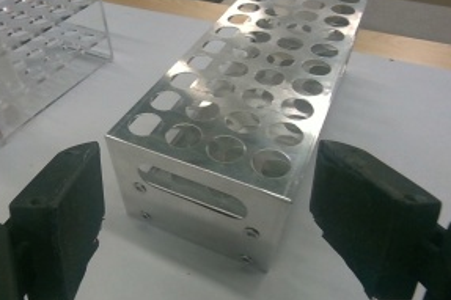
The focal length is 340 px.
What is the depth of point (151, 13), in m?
0.453
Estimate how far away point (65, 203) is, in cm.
7.5
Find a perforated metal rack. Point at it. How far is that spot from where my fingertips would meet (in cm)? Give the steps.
Where the fingertips would meet: pixel (210, 194), depth ≈ 11.2 cm
Perforated metal rack: pixel (212, 140), depth ≈ 17.8 cm
Ahead = object depth - fingertip depth = 17.8 - 11.2 = 6.6 cm
Right of the fingertips ≈ 0.7 cm
Down from the fingertips ≈ -2.3 cm
Distance = √(ahead² + right² + down²) = √(6.6² + 0.7² + (-2.3)²) = 7.0 cm
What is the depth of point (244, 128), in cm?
18.3
